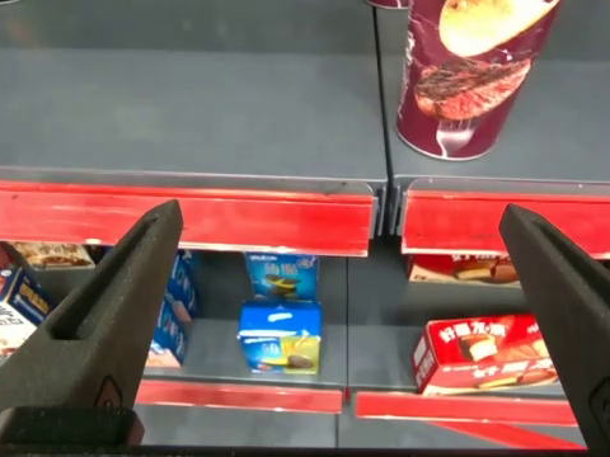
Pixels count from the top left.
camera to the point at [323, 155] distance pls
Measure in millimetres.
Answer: 254mm
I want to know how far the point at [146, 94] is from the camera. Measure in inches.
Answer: 11.6in
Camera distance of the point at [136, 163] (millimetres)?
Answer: 255mm
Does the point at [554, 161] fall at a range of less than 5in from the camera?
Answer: no
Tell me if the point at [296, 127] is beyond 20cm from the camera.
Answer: yes
